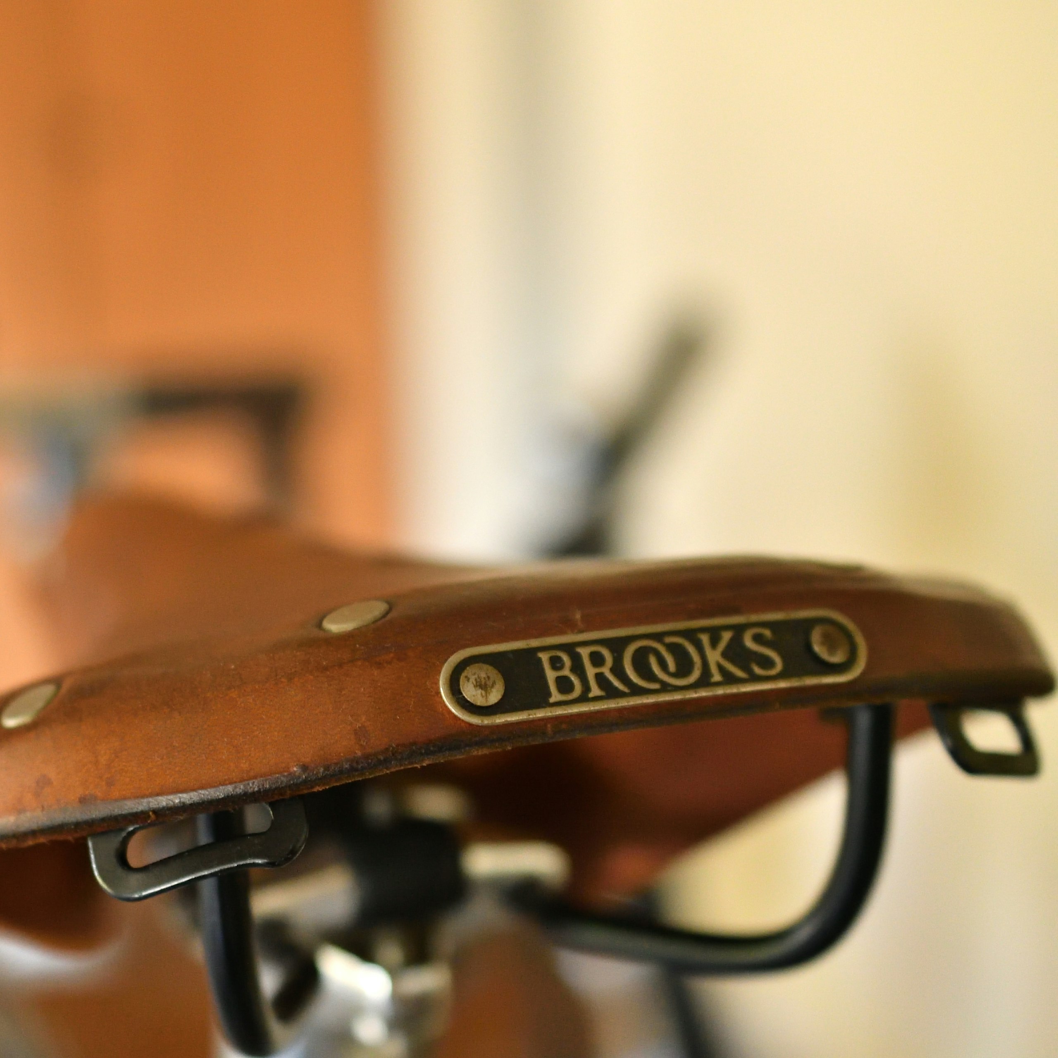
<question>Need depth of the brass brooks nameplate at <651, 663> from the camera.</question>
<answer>25.2cm.</answer>
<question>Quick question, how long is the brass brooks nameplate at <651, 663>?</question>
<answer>I make the brass brooks nameplate at <651, 663> about 5.8cm.</answer>
